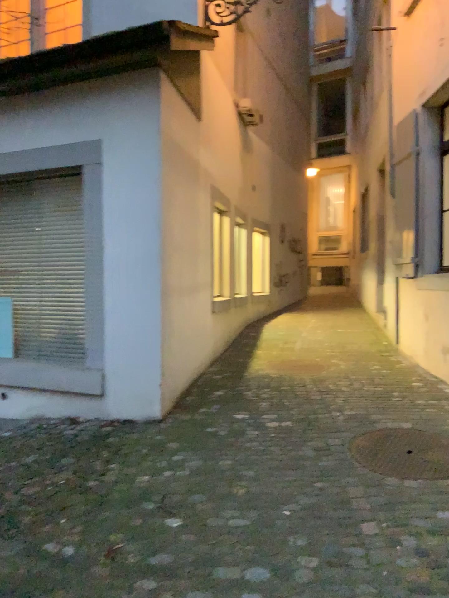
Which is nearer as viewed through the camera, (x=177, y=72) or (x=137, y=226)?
(x=137, y=226)

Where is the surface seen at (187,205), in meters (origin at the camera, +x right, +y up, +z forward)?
(-0.33, 0.80, 4.56)

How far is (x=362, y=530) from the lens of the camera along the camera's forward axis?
234 centimetres

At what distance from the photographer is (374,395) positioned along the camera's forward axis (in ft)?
13.8

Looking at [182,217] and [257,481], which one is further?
[182,217]

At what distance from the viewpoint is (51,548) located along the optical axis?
2.31 metres

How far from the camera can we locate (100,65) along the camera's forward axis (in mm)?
3848

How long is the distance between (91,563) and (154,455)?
1.07 m

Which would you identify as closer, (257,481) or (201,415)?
(257,481)

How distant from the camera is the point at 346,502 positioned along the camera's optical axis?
2.58 meters

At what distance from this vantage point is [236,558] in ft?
7.15

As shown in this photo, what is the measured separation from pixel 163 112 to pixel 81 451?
277 centimetres

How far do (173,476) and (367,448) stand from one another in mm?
1250

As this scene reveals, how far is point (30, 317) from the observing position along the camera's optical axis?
4602 mm

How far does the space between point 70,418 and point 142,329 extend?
105cm

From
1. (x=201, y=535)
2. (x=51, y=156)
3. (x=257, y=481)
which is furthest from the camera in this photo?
(x=51, y=156)

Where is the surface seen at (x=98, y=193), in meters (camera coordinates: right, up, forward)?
(-1.03, 0.81, 4.09)

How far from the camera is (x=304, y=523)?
241cm

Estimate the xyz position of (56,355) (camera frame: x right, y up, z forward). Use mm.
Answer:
(-1568, -587, 4660)

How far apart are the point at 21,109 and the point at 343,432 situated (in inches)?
146

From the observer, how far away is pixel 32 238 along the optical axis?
4.56m

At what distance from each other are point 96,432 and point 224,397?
116 cm

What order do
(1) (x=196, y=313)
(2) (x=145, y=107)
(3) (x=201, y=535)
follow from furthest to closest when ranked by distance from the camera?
(1) (x=196, y=313), (2) (x=145, y=107), (3) (x=201, y=535)
